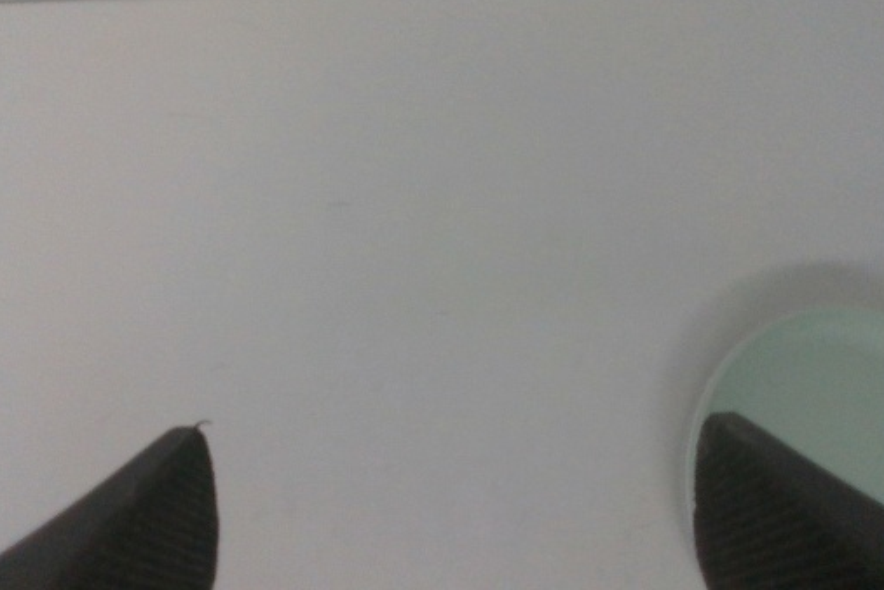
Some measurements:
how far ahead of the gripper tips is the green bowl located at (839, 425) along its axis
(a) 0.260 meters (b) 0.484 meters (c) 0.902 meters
a
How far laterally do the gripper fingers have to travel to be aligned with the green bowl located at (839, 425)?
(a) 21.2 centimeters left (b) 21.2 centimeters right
b
